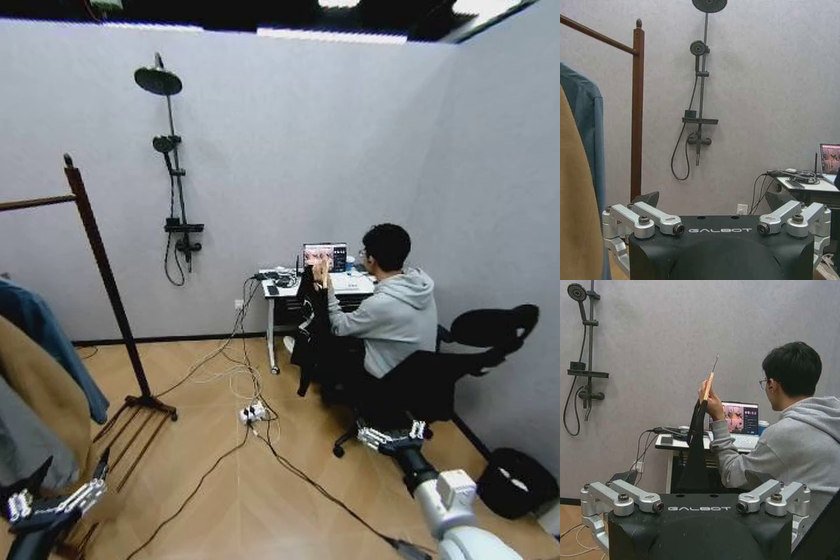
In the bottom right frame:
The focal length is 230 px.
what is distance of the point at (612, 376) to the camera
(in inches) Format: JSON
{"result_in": 68.2}

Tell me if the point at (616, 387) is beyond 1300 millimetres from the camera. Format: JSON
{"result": true}

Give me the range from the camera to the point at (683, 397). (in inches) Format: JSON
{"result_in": 71.2}

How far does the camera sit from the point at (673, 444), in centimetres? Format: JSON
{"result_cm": 133.3}

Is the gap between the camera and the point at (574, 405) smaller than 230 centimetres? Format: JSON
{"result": true}

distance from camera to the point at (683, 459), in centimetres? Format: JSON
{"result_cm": 136.6}

